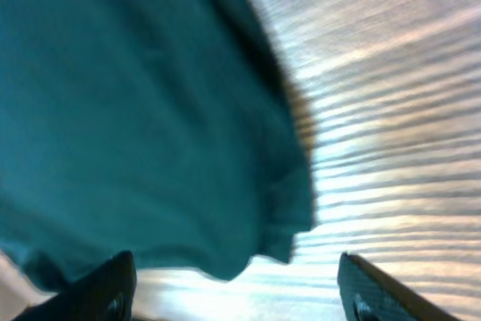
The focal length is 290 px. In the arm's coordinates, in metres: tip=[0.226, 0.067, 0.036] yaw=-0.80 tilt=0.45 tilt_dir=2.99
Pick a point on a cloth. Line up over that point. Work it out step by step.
Cloth: pixel (132, 152)
Going straight down, the gripper lands at: (283, 172)
Gap right in the image ~ -0.087 m
Gap up in the image ~ -0.015 m (measured in the arm's xy plane; from this camera angle, the point appears above the landing spot)
Image right, in the arm's axes = (cos(yaw), sin(yaw)) = (cos(-0.80), sin(-0.80)) = (0.697, -0.717)
Image up, in the arm's axes = (-sin(yaw), cos(yaw)) = (0.717, 0.697)
Move = gap right * image right + gap up * image up = -0.087 * (0.697, -0.717) + (-0.015) * (0.717, 0.697) = (-0.071, 0.052) m
Goal = tip + move = (0.226, 0.067) + (-0.071, 0.052) = (0.155, 0.119) m
Distance to move = sqrt((-0.071)**2 + 0.052**2) = 0.088 m
Lined up before the move (within 0.02 m)? 0.088 >= 0.02, so no
